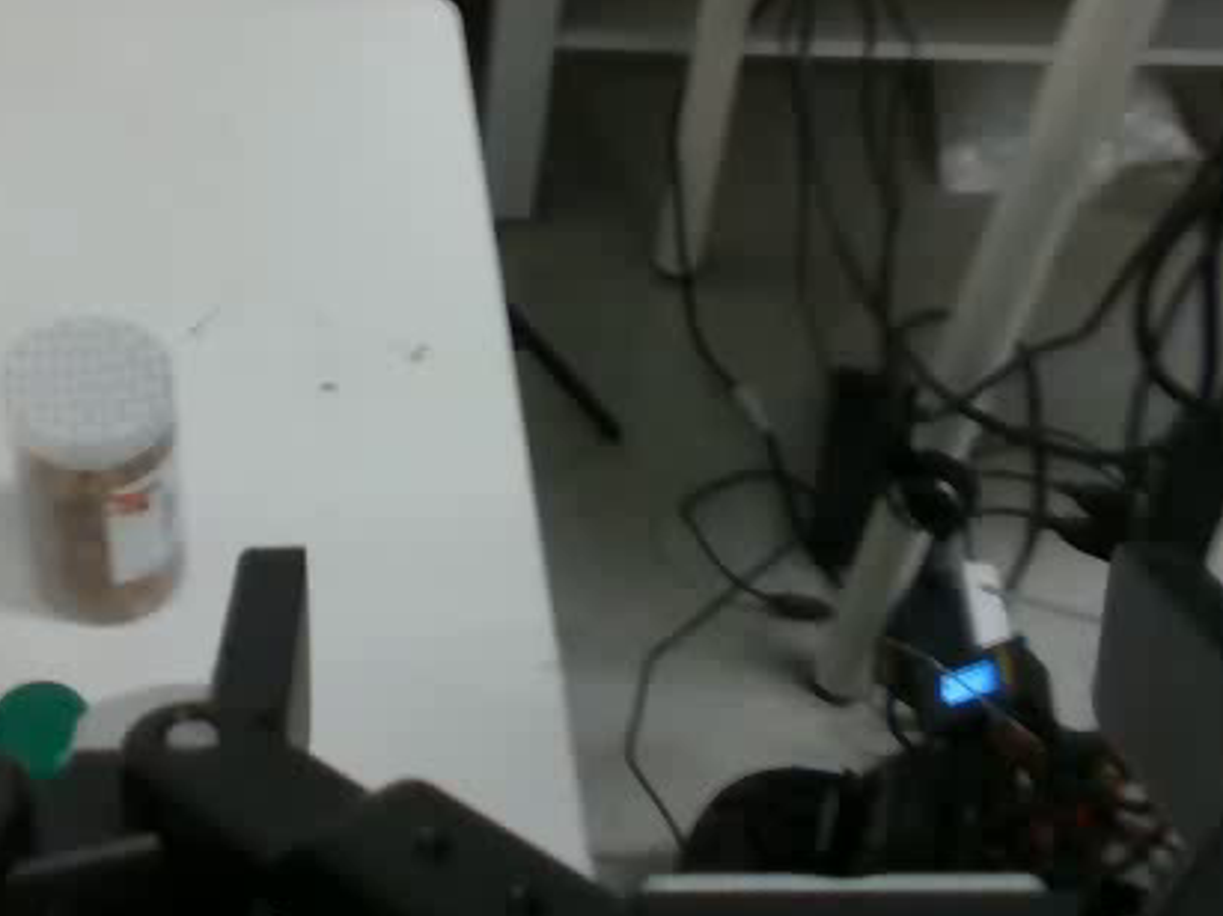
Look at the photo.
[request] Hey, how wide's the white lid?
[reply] 60 mm
